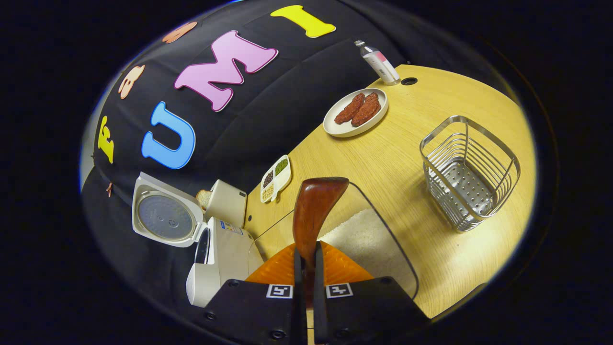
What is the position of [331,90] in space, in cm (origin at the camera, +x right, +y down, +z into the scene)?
(8.8, -37.1, 50.7)

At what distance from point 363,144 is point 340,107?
203mm

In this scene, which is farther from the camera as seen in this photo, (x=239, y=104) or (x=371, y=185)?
(x=239, y=104)

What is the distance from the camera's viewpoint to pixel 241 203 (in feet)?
1.889

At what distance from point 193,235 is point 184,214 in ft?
0.351

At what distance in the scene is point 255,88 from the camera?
1.481 ft

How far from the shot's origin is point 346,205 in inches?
9.94

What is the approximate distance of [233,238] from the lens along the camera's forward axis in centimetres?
29.0

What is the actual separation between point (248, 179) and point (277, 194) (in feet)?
1.065

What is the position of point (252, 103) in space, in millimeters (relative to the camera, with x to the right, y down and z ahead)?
(-209, -300, 487)

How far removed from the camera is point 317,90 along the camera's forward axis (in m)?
0.501

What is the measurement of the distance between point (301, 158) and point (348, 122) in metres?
0.184

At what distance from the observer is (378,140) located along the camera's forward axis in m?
0.277

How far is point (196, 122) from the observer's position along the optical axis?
46.7 cm

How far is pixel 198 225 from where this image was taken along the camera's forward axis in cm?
34.5

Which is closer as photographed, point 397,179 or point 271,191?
point 397,179

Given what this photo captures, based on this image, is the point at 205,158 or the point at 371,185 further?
the point at 205,158
